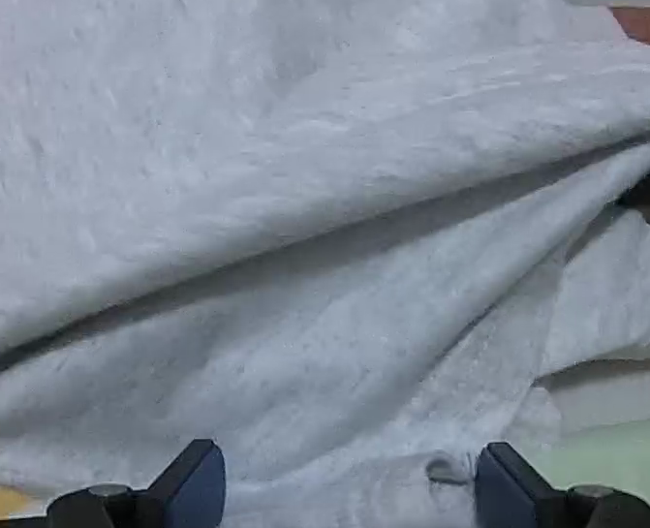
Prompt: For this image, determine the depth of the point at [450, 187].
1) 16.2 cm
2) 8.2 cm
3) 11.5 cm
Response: 1

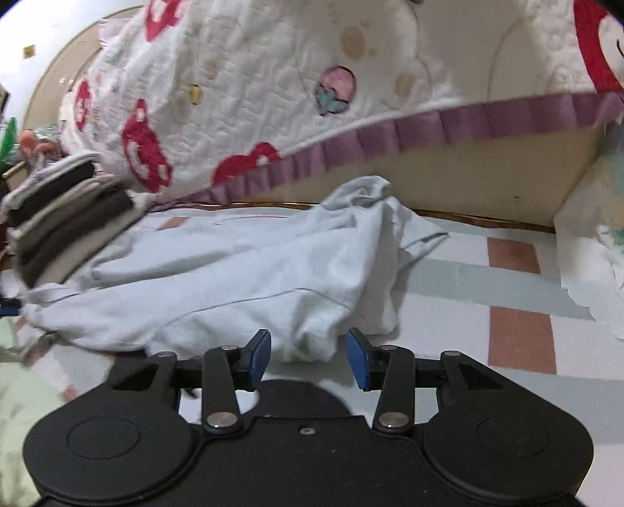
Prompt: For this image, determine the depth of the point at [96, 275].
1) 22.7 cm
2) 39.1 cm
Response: 2

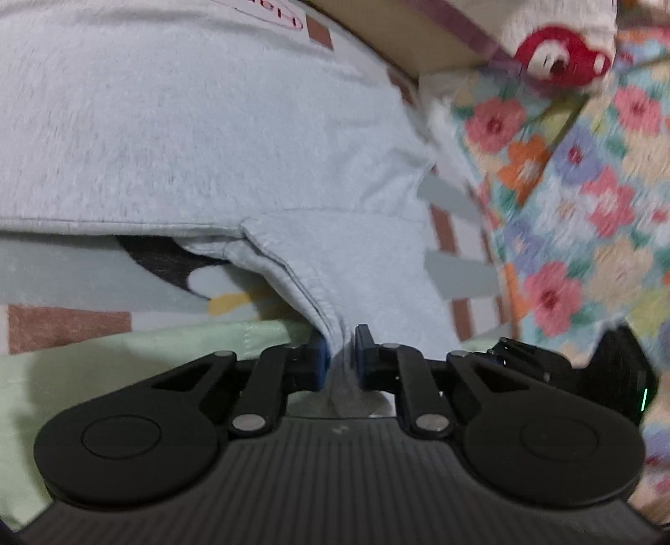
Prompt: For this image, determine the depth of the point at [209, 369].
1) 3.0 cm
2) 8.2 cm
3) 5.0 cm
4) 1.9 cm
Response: 2

